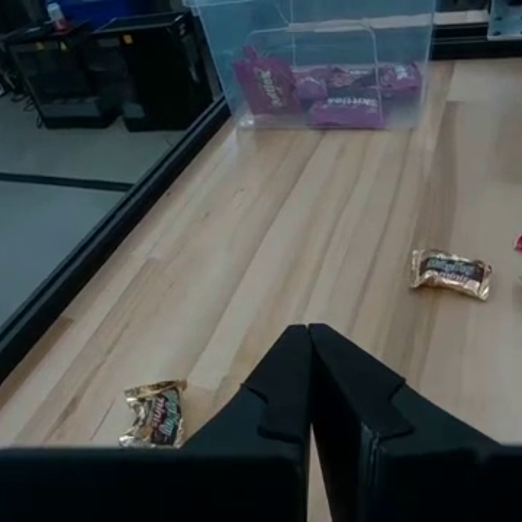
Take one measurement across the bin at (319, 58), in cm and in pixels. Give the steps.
True size ≈ 21.6 cm
Edges: (215, 64), (427, 64)
Size in the image = 427 - 215 = 212 px
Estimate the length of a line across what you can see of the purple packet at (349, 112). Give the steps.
True size ≈ 7.5 cm
Edges: (309, 112), (380, 112)
Size in the image = 380 - 309 = 71 px
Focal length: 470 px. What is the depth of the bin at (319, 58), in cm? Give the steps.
Distance from the camera = focal length · true size / size in the image = 470 · 21.6 / 212 = 47.9 cm
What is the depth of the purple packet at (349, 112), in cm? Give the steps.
Distance from the camera = focal length · true size / size in the image = 470 · 7.5 / 71 = 49.6 cm
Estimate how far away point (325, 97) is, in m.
0.492
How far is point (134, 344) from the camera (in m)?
0.335
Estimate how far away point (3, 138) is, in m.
2.976
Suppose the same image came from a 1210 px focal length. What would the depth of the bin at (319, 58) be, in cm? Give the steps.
Distance from the camera = focal length · true size / size in the image = 1210 · 21.6 / 212 = 123.3 cm
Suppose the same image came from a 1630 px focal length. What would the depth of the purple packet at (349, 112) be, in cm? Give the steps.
Distance from the camera = focal length · true size / size in the image = 1630 · 7.5 / 71 = 172.2 cm
